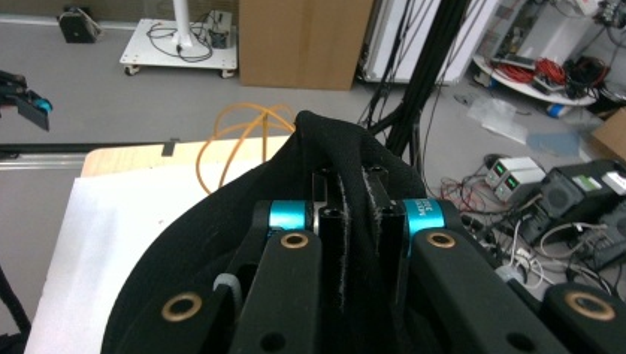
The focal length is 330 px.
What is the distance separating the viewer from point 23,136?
4.869ft

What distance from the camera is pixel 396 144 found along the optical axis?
64.13 inches

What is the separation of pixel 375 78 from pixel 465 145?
710mm

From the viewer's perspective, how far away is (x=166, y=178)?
1.986 feet

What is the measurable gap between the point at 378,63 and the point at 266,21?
29.13 inches

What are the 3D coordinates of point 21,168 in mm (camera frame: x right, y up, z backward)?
(-1231, 38, -1364)

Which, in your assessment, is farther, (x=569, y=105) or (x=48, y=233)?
(x=569, y=105)

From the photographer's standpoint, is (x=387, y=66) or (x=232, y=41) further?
(x=232, y=41)

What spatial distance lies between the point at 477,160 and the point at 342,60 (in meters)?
1.020

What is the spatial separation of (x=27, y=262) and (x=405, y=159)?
5.303ft

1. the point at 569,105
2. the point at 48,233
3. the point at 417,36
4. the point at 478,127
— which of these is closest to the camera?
the point at 48,233

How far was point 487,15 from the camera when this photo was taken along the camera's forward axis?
213.2 cm

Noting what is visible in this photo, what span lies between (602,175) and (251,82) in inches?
72.94

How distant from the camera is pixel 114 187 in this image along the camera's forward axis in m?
0.573

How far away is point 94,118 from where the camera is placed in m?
1.645

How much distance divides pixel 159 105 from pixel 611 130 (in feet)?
8.952

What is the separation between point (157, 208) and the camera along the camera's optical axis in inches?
21.83

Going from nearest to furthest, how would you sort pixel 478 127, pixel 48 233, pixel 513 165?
pixel 48 233, pixel 513 165, pixel 478 127

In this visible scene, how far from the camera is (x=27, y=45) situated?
203.4cm

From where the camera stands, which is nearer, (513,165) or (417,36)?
(513,165)

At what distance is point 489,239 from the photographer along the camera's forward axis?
57.08 inches

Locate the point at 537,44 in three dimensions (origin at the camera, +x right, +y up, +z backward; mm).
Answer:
(1772, 1052, -2539)

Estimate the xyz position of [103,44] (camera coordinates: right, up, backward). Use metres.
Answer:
(-1.415, 0.900, -2.178)
